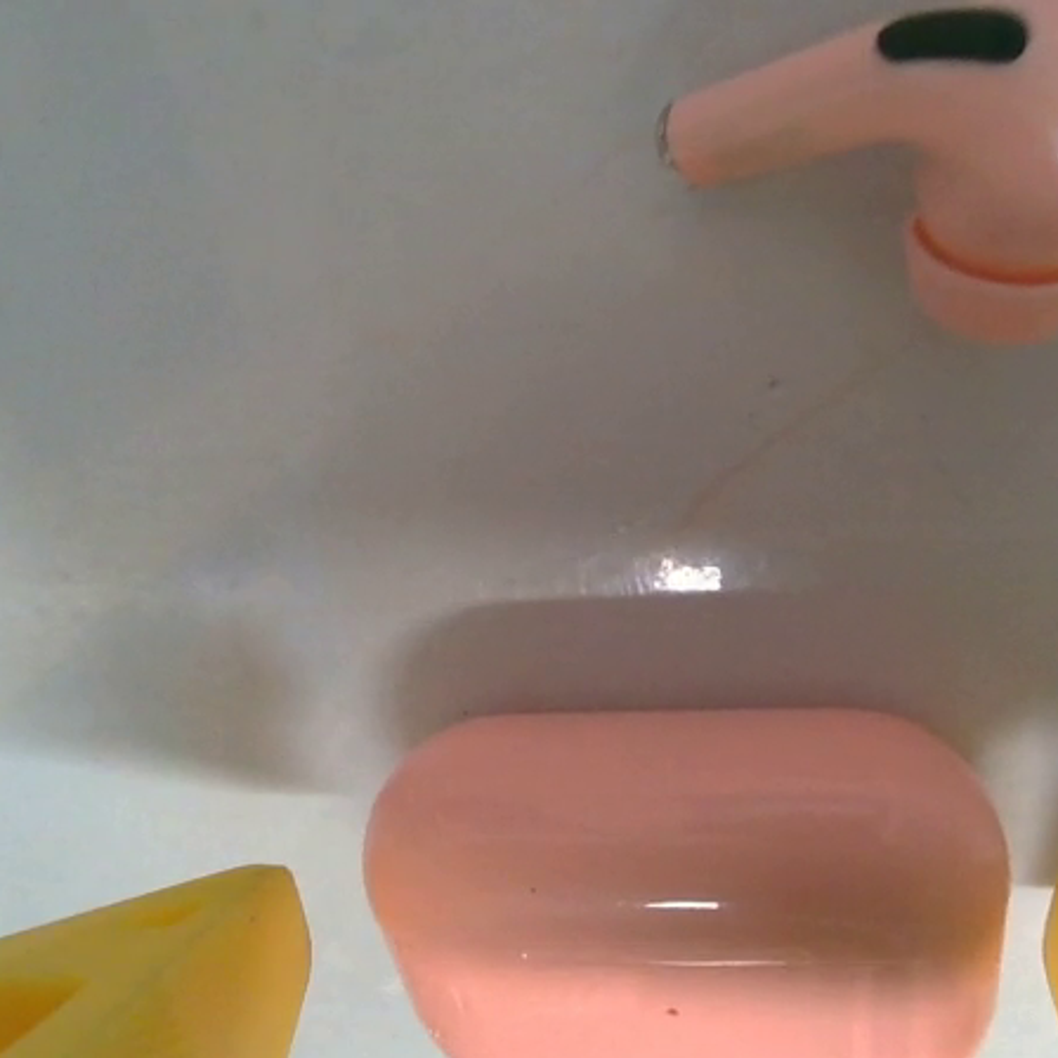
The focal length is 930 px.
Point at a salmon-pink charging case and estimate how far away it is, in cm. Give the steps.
Position in the image: (641, 908)
Edge pixels: (376, 911), (1004, 911)
Size in the image = 1004 - 376 = 628 px
True size ~ 5.5 cm
Distance = focal length * true size / size in the image = 930 * 5.5 / 628 = 8.1 cm
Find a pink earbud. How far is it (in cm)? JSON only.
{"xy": [1045, 107], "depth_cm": 5.3}
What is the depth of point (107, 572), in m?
0.096
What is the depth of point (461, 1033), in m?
0.086
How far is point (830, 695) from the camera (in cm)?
9.1
